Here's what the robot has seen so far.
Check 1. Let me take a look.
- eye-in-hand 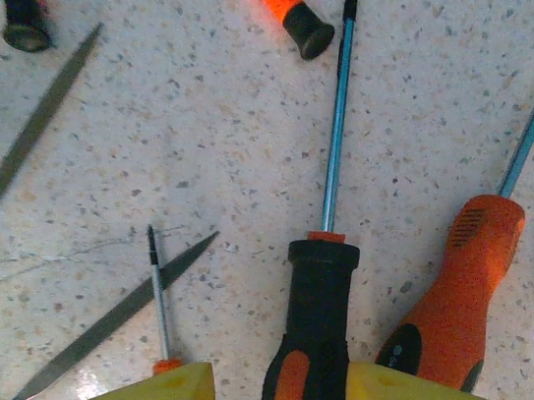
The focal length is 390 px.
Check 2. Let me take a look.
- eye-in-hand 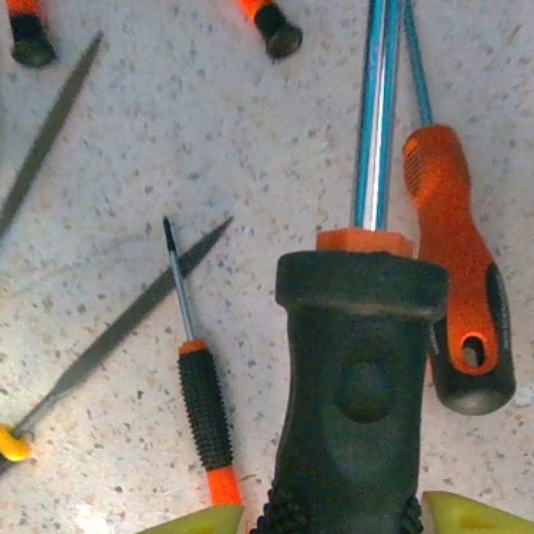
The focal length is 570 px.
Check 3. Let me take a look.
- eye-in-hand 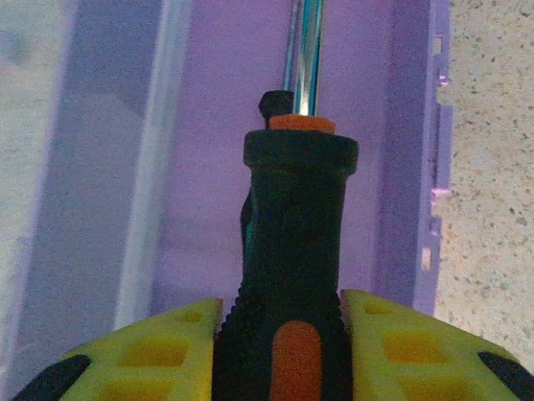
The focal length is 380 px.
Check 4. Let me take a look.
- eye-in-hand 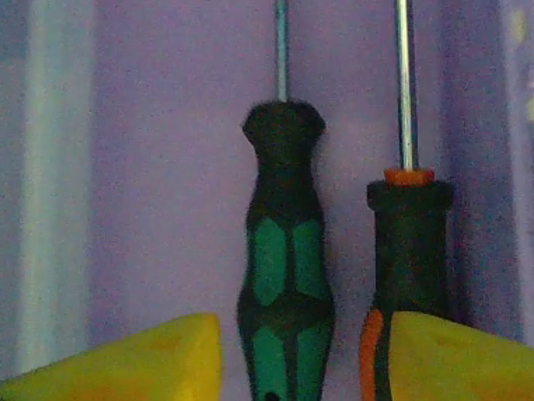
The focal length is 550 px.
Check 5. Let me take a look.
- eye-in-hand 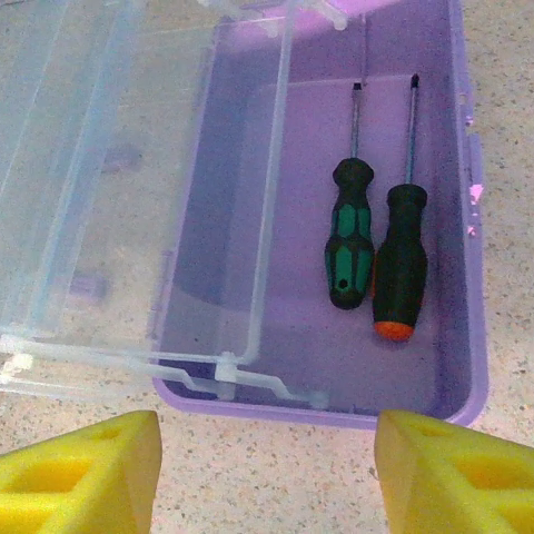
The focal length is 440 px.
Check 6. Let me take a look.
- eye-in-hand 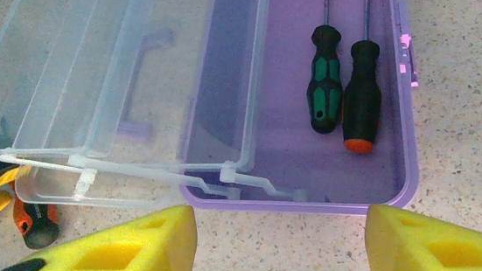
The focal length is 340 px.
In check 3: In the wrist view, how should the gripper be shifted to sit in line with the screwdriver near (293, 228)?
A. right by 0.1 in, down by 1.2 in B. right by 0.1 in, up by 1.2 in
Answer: B
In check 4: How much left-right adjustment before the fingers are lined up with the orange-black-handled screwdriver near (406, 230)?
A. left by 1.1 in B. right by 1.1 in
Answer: B
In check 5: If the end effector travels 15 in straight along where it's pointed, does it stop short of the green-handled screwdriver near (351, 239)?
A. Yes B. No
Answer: B
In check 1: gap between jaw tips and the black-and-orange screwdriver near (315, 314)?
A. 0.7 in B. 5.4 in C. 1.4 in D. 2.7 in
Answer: C
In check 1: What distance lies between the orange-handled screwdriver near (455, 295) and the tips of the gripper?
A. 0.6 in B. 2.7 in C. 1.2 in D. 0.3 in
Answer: B
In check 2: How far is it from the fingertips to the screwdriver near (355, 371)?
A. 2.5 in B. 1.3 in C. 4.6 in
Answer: B
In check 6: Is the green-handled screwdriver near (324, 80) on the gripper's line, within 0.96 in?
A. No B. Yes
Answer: A
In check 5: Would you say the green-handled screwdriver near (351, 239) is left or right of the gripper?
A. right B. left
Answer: A
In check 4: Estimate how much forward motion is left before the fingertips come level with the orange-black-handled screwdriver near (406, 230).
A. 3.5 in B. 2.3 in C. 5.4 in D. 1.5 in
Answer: B
